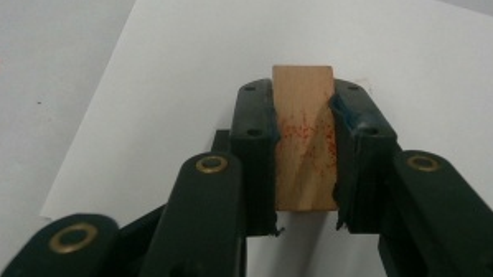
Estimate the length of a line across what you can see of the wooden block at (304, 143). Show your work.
True span ~ 3.8 cm
Edge pixels: (303, 66), (306, 209)
Span in pixels = sqrt((306 - 303)**2 + (209 - 66)**2) = 143 px
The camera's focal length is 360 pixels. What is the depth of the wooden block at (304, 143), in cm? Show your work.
Depth = focal length * true span / span in pixels = 360 * 3.8 / 143 = 9.6 cm
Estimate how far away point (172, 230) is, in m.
0.060
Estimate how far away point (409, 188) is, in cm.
7.0
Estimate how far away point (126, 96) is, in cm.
11.1
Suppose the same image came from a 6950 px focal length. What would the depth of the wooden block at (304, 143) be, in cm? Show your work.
Depth = focal length * true span / span in pixels = 6950 * 3.8 / 143 = 184.7 cm
